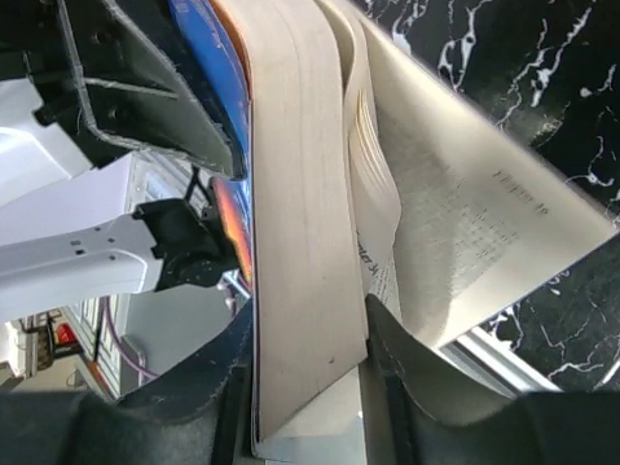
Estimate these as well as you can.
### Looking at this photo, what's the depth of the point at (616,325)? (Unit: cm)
Roughly 34.2 centimetres from the viewpoint.

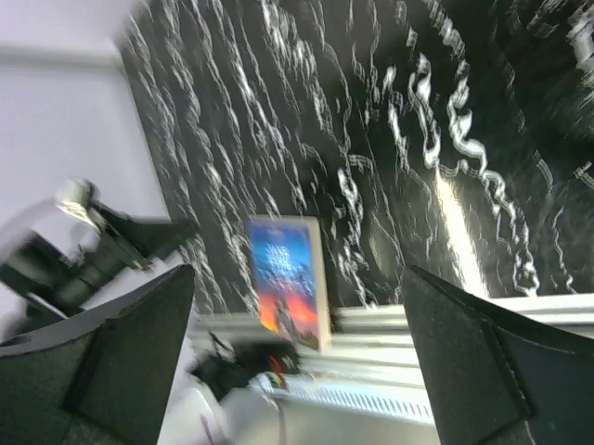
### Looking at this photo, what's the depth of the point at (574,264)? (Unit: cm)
Roughly 35.2 centimetres from the viewpoint.

